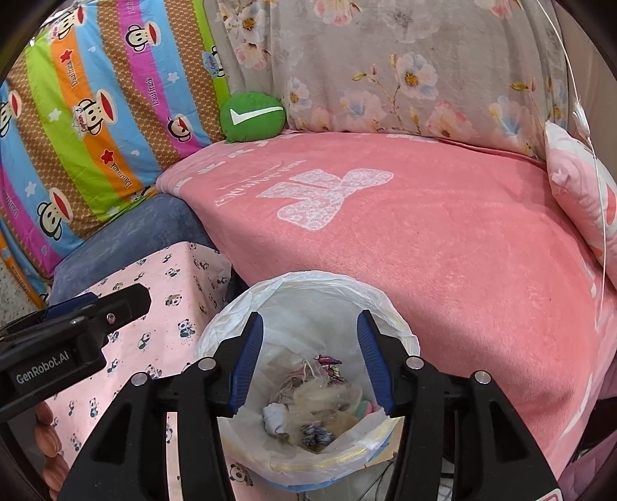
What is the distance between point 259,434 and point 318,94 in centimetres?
114.8

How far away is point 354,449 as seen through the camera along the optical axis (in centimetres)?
15.6

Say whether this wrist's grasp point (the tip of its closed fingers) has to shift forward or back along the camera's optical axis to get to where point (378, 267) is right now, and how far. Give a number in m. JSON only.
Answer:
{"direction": "forward", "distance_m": 0.164}

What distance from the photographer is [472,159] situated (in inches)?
20.10

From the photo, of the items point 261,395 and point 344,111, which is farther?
point 344,111

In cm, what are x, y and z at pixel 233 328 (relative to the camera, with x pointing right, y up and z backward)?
(-9.5, -8.7, -27.9)

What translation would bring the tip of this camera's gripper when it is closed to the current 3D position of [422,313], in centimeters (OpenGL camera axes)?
(12.6, -2.5, -11.6)

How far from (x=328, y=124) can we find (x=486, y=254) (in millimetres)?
962

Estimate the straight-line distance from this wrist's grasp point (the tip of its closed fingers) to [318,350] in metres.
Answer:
0.318

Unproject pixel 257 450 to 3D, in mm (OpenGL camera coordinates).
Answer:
(-50, -179, -167)

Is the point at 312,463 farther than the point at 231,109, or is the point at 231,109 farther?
the point at 231,109

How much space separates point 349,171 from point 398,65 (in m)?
0.486

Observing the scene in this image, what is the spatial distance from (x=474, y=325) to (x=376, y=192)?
0.315 meters

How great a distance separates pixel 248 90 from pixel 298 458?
1464mm

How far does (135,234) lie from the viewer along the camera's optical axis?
0.671m

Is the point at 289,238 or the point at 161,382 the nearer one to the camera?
the point at 161,382

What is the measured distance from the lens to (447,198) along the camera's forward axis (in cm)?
38.8

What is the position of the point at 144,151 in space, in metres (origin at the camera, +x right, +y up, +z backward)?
(-0.760, 0.494, -0.816)

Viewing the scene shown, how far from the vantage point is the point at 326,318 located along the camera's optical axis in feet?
1.162

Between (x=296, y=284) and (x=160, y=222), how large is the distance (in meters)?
0.656

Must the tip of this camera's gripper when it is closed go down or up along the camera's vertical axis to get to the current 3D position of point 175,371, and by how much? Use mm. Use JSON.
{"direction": "down", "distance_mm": 111}

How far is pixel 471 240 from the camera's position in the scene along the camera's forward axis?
0.976ft

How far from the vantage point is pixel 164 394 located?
0.206ft

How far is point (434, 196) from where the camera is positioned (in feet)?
1.318

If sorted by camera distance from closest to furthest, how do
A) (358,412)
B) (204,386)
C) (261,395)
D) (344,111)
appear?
1. (204,386)
2. (358,412)
3. (261,395)
4. (344,111)

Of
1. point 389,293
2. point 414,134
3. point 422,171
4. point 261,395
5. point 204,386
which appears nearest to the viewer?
point 204,386

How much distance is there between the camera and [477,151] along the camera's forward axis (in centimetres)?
57.1
